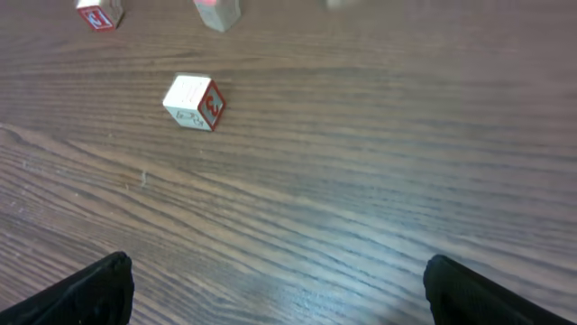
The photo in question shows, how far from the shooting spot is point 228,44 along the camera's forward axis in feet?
0.93

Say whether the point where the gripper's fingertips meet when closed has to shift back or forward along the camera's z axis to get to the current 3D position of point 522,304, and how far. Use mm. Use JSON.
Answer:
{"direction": "back", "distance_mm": 33}

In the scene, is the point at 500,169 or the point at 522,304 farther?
the point at 500,169

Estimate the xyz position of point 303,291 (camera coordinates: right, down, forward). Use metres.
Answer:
(0.010, 0.073, 0.165)

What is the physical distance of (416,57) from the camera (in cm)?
23.2

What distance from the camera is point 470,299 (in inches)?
2.88

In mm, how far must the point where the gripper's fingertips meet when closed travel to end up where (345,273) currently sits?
83

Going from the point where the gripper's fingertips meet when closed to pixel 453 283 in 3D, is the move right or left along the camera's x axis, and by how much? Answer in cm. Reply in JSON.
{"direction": "right", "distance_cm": 4.6}

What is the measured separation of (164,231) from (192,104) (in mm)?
91

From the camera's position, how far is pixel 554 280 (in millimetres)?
146

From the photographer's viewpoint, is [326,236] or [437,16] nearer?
[326,236]

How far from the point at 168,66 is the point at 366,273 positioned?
0.25 metres

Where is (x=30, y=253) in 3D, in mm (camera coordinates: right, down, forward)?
(-186, 67, 211)

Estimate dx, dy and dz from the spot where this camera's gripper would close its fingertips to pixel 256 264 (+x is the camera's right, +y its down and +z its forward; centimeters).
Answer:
(-1.8, 2.8, 8.2)

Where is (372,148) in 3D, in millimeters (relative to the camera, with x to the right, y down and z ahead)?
(59, -9, 200)

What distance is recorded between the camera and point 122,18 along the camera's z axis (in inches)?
13.59

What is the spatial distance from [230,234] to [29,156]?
21.3 cm

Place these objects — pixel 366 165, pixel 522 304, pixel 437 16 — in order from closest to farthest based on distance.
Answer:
pixel 522 304 < pixel 366 165 < pixel 437 16

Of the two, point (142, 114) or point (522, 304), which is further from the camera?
point (142, 114)

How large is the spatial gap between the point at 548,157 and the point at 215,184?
0.21m

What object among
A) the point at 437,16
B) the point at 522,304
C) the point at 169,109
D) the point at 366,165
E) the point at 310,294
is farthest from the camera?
the point at 437,16

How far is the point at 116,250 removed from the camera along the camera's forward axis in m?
0.20

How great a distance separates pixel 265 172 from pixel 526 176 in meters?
0.16

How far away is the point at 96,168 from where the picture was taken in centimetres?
23.8

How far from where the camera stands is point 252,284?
0.17m

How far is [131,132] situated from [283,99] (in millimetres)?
134

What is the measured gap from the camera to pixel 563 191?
0.16 meters
